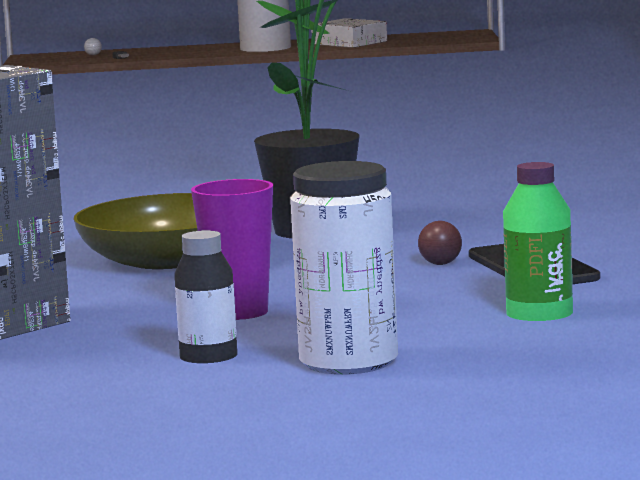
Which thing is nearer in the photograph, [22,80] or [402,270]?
[22,80]

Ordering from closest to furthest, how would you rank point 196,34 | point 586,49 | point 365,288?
point 365,288 < point 586,49 < point 196,34

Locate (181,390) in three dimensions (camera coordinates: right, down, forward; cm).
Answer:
(-10.3, 11.2, 167.3)

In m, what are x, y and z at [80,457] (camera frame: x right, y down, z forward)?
(-0.163, 0.148, 1.526)

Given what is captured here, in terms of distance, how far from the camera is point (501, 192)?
232.8cm

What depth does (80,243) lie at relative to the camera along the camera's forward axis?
2189 mm

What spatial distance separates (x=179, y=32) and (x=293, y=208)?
2.114m

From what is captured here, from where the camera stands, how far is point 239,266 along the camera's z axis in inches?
73.01

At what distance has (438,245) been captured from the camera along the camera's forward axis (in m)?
2.003

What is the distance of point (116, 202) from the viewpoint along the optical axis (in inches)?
84.76

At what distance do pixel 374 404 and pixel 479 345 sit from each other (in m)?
0.168

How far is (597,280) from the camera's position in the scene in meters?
1.937

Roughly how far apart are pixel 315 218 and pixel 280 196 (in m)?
0.489

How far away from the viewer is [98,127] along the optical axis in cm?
285.7

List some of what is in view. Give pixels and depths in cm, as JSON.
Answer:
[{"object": "bottle", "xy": [537, 247], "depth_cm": 180.3}, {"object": "cup", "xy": [240, 235], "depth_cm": 184.7}]

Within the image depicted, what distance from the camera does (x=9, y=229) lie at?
1835 mm

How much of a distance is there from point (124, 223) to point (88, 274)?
0.108 meters
